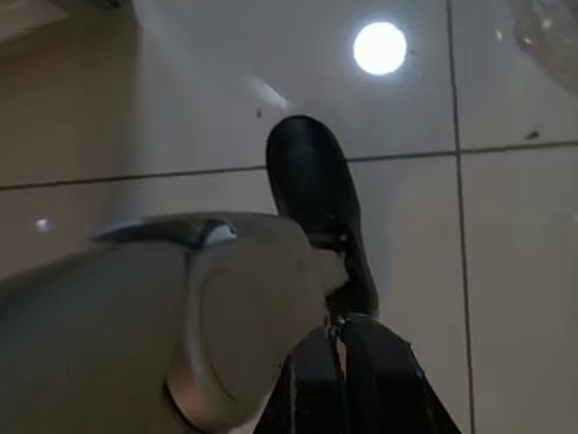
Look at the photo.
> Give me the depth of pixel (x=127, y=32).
about 665 mm
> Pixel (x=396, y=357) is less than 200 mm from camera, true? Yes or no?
yes
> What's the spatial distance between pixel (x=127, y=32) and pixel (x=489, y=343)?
about 435 mm
